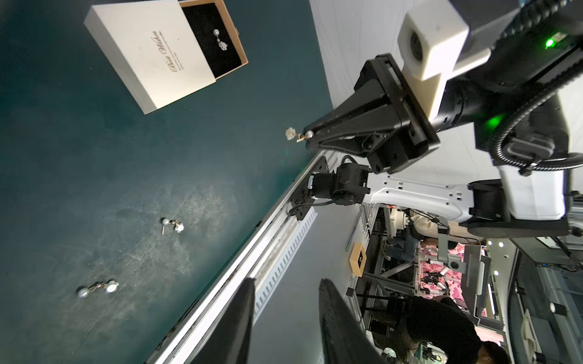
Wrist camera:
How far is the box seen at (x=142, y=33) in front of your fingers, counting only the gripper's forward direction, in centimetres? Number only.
18.9
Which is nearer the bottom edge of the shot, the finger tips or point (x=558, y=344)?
Point (x=558, y=344).
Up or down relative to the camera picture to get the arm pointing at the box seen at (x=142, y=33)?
up
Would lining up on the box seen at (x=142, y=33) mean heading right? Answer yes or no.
No.
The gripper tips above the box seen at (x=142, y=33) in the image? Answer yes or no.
No.
